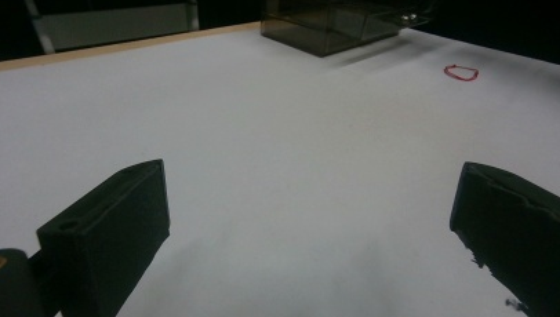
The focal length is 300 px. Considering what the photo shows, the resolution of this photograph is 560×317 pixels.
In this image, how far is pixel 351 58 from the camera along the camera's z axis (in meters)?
0.433

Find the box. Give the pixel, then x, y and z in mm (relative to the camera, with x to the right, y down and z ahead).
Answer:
[334, 26], at (75, -182, 414)

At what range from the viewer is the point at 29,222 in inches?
6.75

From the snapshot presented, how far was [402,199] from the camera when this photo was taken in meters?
0.206

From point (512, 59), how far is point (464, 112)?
261 mm

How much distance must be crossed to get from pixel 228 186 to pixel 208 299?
0.261 feet

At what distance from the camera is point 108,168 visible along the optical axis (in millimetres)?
212

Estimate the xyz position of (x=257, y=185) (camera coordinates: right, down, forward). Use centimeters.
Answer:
(-1.6, 1.9, 20.8)

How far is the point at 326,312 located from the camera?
0.141m

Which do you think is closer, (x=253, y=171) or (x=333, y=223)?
(x=333, y=223)

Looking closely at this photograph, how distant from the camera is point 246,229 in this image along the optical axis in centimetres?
17.7

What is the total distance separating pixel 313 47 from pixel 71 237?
420mm

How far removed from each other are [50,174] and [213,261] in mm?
137

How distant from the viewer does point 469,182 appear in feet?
0.269

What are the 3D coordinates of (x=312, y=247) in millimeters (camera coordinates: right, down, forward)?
(19, 51, 170)

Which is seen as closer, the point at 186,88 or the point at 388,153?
the point at 388,153

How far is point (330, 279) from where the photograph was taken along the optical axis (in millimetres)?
155

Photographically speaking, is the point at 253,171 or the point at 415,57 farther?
the point at 415,57
